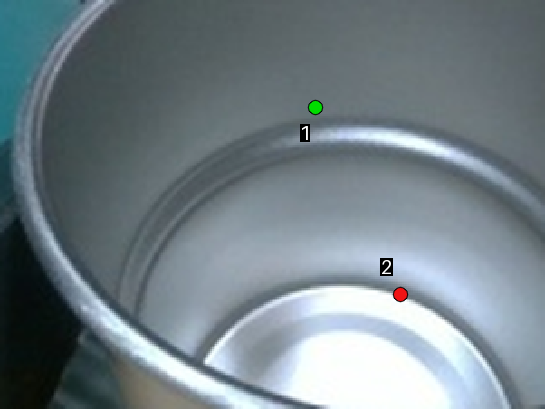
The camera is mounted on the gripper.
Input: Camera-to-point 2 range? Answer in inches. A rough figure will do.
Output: 5 inches
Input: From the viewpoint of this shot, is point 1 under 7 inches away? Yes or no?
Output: yes
